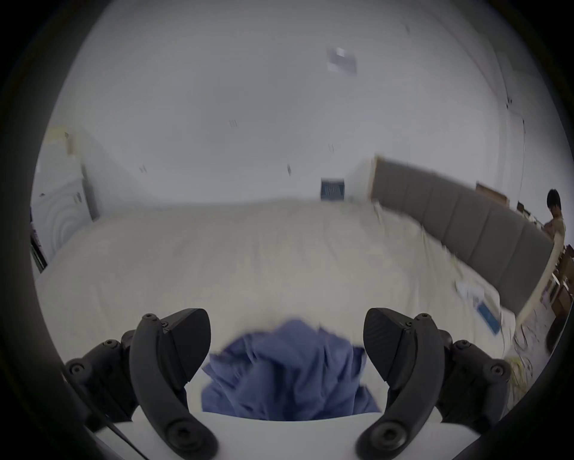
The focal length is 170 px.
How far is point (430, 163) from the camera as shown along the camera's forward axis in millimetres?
1152

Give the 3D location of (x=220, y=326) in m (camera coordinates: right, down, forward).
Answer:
(-0.139, 0.198, 0.297)

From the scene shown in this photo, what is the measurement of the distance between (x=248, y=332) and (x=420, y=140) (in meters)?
1.754

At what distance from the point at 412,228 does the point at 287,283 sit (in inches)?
25.62

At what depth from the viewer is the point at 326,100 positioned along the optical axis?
2.746 feet

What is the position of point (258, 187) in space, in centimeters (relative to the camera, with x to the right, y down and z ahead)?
(-18.1, -27.1, 102.5)

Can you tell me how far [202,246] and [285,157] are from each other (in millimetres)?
721

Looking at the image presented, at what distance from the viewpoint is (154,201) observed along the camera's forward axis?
0.909 m

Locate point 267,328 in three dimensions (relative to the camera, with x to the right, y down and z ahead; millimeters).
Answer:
(-41, 199, 307)

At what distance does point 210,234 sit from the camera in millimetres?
622

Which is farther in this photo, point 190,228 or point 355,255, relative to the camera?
point 190,228

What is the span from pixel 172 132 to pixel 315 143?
0.889m

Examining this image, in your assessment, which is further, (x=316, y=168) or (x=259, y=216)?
(x=316, y=168)

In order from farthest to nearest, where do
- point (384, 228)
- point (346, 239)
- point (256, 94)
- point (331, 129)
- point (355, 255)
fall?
point (331, 129) → point (256, 94) → point (384, 228) → point (346, 239) → point (355, 255)

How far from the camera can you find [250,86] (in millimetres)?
731

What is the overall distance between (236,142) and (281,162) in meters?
0.300

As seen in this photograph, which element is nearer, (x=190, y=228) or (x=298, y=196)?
(x=190, y=228)

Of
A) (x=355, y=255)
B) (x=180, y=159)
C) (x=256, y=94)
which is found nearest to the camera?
(x=355, y=255)

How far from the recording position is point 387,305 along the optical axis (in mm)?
351

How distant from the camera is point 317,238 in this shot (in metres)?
0.626

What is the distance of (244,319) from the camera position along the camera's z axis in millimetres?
322

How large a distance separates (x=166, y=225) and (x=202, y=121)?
622mm

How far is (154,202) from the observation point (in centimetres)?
91.3
